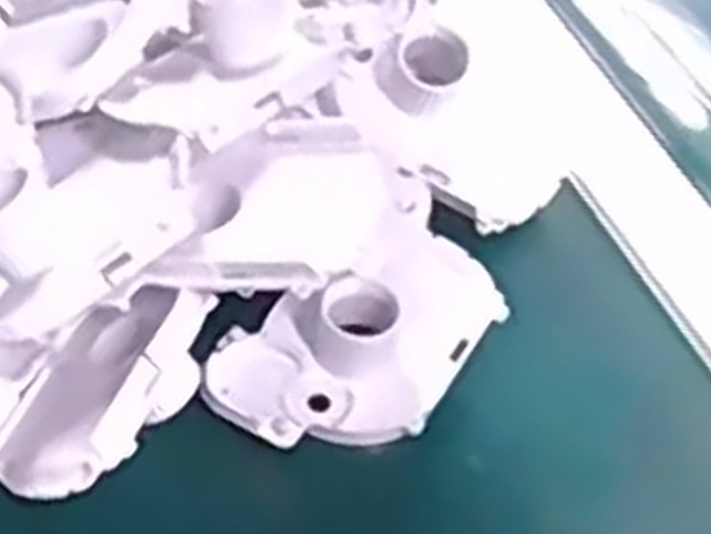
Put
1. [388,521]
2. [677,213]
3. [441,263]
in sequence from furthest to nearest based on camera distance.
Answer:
[677,213], [441,263], [388,521]

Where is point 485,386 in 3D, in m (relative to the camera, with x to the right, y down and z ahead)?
(0.044, 0.040, 0.465)

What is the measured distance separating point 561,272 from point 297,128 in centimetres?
11.7

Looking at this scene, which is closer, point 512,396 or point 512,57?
point 512,396

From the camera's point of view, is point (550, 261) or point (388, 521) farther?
point (550, 261)

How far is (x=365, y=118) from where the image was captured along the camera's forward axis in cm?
47.4

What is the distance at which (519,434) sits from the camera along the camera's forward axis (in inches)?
18.08

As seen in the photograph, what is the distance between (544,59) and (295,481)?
0.220 m

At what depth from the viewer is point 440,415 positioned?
454mm

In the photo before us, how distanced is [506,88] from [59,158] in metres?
0.173

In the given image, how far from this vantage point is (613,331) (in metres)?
0.488

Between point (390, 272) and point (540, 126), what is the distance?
9.8cm

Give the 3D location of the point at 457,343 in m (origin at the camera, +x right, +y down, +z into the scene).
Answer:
(0.034, 0.026, 0.462)

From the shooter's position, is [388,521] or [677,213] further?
[677,213]

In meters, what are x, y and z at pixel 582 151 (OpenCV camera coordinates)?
(0.086, -0.044, 0.524)

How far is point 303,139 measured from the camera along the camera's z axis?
0.441 meters

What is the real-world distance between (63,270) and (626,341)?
0.659ft

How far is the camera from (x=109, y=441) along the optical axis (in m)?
0.386

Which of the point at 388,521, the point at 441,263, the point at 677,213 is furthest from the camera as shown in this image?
the point at 677,213

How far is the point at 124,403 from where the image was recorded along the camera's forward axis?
0.393 meters

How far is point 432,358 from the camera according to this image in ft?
1.491

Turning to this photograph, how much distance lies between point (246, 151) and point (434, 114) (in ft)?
0.264

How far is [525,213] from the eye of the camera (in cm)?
49.7
